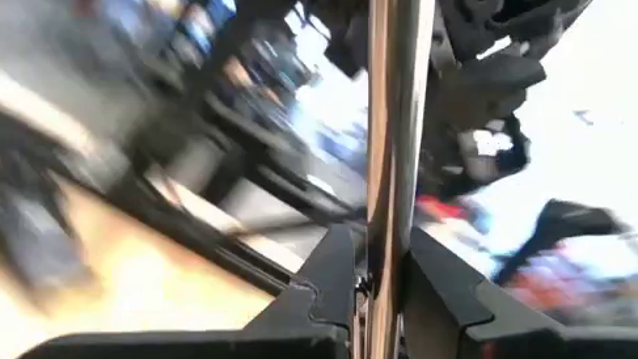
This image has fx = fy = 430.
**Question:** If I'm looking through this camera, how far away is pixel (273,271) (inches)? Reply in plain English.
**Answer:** It's roughly 29.0 inches from the lens.

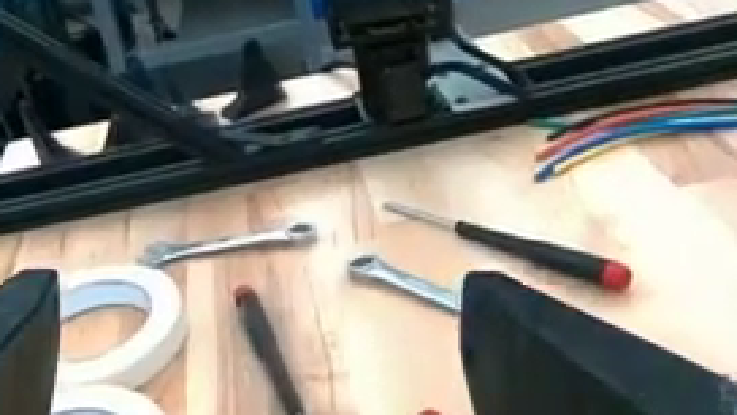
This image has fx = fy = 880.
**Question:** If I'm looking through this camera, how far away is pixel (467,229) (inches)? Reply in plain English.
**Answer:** It's roughly 22.3 inches from the lens.

